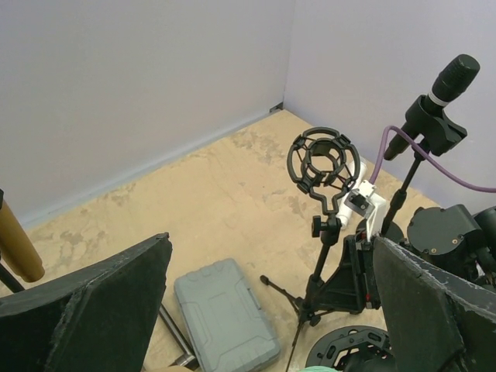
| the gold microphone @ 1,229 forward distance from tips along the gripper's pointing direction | 13 cm |
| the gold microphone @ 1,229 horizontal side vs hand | left |
